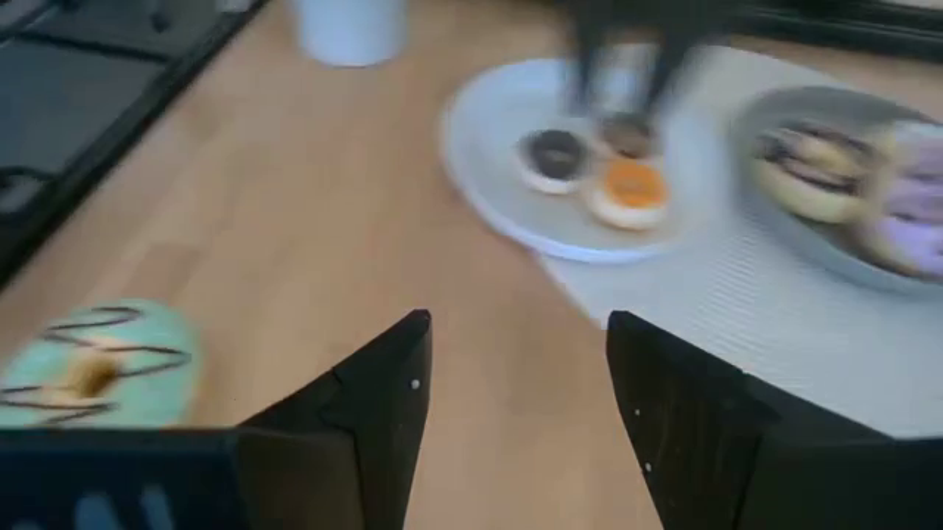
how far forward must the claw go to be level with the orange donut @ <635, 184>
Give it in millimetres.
208 millimetres

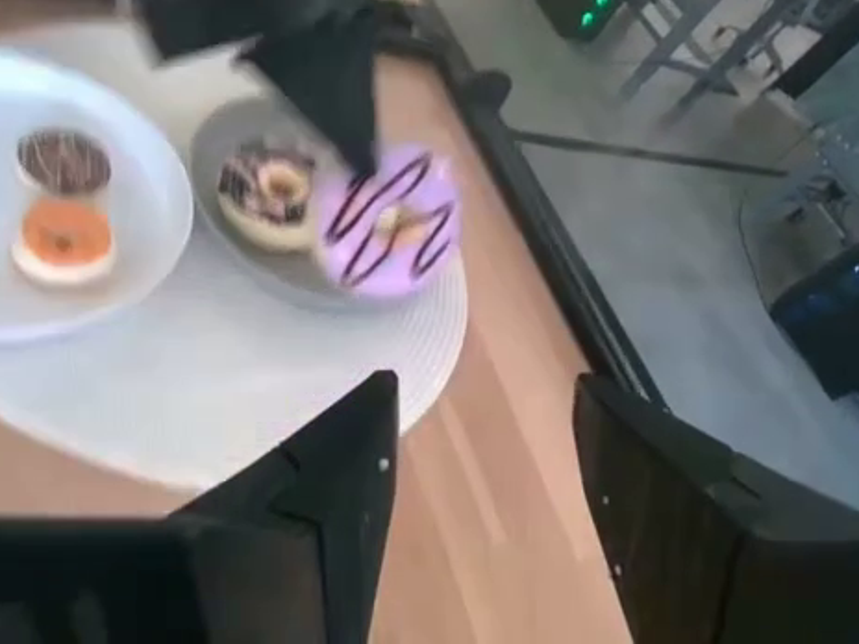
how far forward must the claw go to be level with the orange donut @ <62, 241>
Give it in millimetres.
208 millimetres

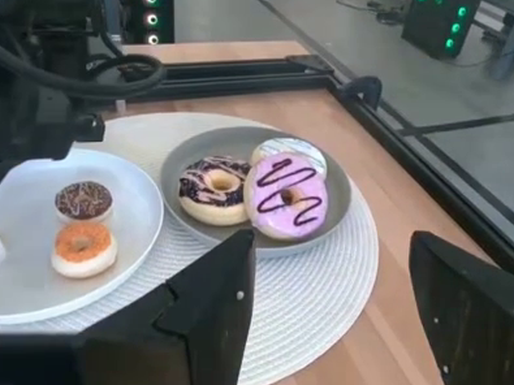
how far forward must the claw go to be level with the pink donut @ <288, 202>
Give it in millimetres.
258 millimetres

